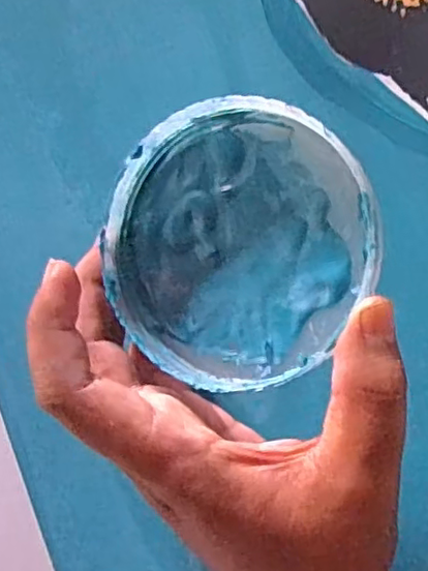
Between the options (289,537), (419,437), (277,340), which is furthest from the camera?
(419,437)

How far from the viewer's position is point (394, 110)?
0.854 feet

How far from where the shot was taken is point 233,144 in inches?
8.78

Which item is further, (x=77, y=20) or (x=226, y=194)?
(x=77, y=20)

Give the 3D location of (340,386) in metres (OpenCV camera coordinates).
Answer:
(0.036, 0.028, 0.189)

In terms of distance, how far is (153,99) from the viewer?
0.274 metres

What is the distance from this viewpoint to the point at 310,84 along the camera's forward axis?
0.869 ft

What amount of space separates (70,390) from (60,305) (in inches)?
1.01

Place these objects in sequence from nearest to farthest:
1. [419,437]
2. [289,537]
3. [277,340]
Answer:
[289,537], [277,340], [419,437]

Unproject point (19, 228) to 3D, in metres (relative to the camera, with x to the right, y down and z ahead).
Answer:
(-0.083, -0.024, 0.278)

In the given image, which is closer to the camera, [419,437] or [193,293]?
[193,293]

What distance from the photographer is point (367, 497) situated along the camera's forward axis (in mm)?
190

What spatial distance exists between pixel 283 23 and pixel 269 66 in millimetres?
18

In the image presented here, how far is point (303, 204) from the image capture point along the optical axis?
0.214m

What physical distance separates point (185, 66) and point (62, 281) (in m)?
0.119

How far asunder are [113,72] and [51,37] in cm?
3.1

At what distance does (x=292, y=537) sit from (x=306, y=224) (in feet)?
0.310

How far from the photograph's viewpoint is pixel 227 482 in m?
0.193

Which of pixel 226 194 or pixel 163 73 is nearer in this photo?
pixel 226 194

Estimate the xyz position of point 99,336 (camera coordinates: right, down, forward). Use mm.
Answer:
(-39, 17, 223)

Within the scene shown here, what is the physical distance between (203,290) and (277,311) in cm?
2.7

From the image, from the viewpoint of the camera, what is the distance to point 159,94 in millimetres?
274

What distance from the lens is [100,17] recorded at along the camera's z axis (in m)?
0.276
